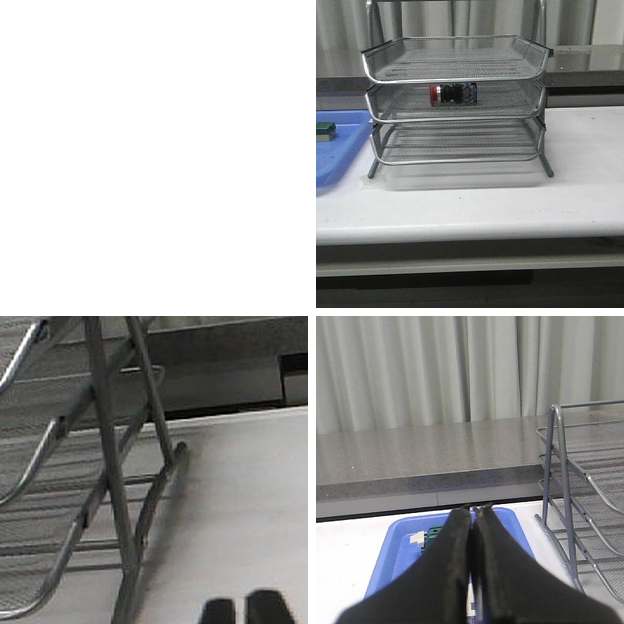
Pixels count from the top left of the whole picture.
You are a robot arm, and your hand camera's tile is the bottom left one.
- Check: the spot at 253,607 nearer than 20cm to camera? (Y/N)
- Y
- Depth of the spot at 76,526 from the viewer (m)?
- approximately 0.448m
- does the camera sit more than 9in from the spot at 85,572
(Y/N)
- Y
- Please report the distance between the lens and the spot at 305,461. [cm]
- approximately 63.4cm
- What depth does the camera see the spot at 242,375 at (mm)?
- approximately 744mm
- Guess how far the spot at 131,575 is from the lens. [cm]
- approximately 49.7cm
